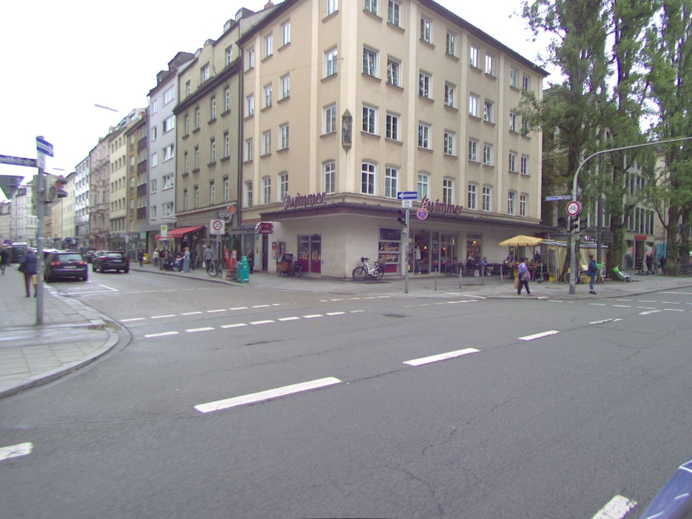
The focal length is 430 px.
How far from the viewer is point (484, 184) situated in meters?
29.7

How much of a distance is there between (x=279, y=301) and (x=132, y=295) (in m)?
5.95

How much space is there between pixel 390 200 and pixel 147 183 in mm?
35529

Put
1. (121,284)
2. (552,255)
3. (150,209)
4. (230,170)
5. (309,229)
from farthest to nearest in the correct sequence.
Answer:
(150,209) > (230,170) > (552,255) > (309,229) > (121,284)

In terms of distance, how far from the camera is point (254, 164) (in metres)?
29.2

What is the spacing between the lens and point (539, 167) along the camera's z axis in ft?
113

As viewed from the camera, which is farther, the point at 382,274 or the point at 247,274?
the point at 247,274

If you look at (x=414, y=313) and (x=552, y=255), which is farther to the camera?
(x=552, y=255)

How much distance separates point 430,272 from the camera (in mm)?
26396

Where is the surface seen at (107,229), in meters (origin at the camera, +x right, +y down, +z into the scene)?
(-36.23, -4.45, 65.27)

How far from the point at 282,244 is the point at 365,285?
27.8 feet

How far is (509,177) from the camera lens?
31670 mm

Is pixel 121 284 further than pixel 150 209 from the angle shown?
No

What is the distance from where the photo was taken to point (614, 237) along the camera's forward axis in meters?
27.2

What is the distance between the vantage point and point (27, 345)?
705 centimetres

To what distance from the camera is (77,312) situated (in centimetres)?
1095

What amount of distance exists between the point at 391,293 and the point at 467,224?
1427 cm

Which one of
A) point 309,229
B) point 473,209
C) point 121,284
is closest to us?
point 121,284

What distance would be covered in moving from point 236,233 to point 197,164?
1191 centimetres

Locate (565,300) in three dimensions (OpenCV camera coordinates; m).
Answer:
(7.40, 1.34, 14.42)

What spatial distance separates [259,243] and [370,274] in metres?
9.40

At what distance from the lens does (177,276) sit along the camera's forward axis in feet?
85.1

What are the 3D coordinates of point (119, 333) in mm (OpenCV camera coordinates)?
(-4311, 1359, 8223)
